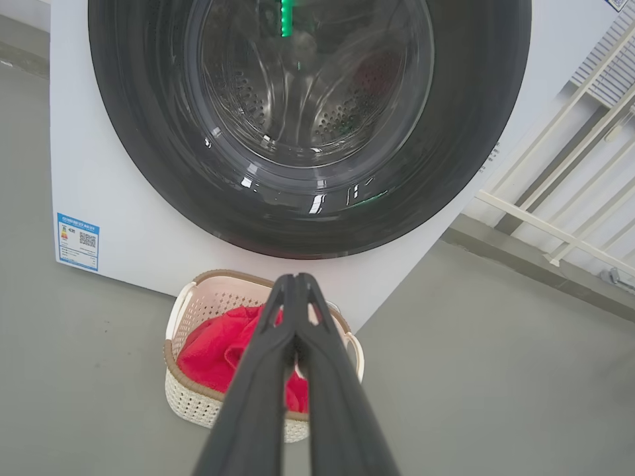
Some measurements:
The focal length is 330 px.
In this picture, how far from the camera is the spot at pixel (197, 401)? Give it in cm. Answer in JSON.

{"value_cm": 36.4}

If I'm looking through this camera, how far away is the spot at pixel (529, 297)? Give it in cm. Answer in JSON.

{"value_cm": 132.8}

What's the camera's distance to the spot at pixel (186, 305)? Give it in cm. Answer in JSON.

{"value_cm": 45.2}

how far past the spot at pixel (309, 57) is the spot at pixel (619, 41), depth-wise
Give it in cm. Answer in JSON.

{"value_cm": 71.0}

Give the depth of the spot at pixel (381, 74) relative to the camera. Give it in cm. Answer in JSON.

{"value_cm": 38.8}

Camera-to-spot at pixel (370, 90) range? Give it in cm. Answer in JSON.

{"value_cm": 40.1}

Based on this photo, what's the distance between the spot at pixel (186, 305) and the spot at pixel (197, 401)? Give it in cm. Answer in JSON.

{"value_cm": 13.7}

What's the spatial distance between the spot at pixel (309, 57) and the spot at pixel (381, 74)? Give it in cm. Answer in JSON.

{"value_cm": 8.9}

